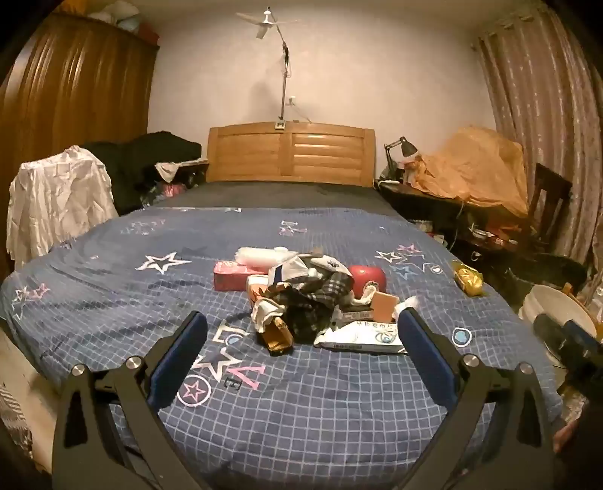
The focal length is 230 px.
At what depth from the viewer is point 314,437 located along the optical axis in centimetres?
15.9

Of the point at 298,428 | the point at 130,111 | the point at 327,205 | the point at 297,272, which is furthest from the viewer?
the point at 130,111

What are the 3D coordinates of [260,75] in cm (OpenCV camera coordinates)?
(-40.1, -161.4, 166.0)

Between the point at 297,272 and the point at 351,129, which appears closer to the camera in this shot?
the point at 297,272

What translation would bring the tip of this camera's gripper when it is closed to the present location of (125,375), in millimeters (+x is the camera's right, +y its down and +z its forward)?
(-62, 9, -77)

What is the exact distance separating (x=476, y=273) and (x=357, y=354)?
33.8 cm

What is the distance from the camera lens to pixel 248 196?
4.354ft

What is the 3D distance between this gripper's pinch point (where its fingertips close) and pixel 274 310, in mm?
148

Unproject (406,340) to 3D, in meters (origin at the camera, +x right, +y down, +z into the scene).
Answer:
(0.051, 0.045, 0.100)

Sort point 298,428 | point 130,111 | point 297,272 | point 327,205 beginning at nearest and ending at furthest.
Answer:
point 298,428 < point 297,272 < point 327,205 < point 130,111

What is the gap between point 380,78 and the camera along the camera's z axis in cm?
156.2

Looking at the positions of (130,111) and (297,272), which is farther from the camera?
(130,111)

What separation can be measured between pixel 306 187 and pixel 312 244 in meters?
1.105

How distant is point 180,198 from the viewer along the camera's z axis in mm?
1338

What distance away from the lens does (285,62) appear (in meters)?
1.560

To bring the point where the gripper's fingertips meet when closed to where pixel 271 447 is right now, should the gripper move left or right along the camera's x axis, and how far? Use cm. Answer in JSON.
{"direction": "left", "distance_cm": 2.9}

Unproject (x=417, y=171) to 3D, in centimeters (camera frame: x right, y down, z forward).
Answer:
(90.0, -62.7, 160.4)

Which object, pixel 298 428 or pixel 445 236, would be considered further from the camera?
pixel 445 236

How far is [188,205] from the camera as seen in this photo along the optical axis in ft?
3.795

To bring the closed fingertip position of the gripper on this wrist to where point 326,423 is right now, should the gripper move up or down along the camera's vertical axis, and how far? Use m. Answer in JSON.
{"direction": "down", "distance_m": 0.130}

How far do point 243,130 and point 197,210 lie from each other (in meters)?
1.193

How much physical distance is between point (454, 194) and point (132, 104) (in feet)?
10.676

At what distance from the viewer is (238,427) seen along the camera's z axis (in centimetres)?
16.2

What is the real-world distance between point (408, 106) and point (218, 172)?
6.041 feet

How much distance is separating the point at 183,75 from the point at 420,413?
2896 millimetres

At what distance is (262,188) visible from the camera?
1.607 metres

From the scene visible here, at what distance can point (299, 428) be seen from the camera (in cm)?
16.8
